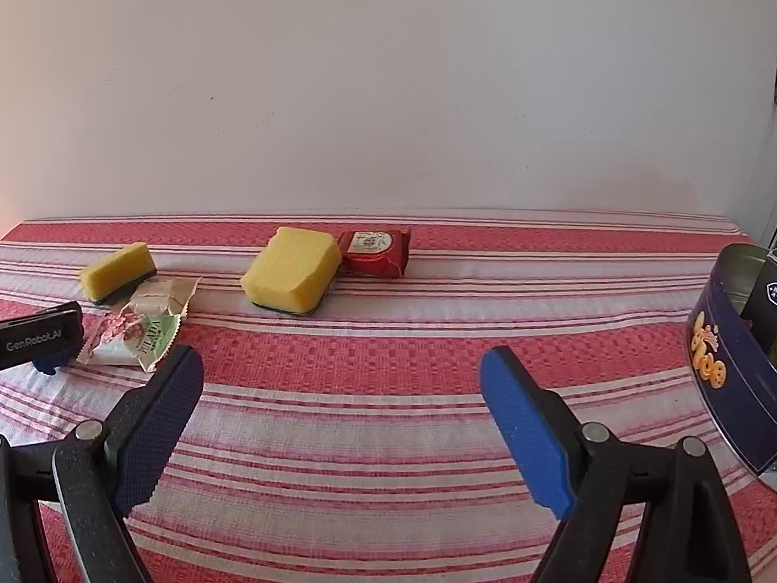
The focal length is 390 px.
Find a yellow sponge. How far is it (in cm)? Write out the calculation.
Position in the image: (291, 273)
Edge pixels: (270, 308), (313, 230)
Size in the image = sqrt((313 - 270)^2 + (308 - 230)^2) = 89 px
True size ≈ 7.4 cm
Depth = focal length * true size / size in the image = 390 * 7.4 / 89 = 32.4 cm
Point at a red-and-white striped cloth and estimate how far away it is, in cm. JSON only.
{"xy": [341, 482], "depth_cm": 18.0}
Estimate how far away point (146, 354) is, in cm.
24.3
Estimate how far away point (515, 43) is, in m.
0.35
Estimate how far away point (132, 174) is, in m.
0.45
